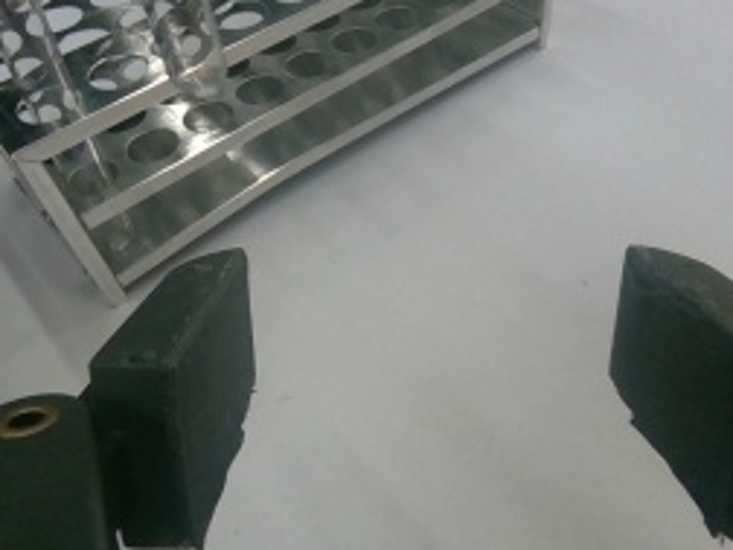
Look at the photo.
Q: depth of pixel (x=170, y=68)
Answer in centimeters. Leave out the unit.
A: 20.4
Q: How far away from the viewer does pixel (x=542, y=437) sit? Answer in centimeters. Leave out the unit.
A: 18.8
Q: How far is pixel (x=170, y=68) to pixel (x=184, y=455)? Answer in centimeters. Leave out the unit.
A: 16.2
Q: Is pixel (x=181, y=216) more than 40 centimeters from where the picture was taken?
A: nope
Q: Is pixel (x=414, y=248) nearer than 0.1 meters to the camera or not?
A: nope
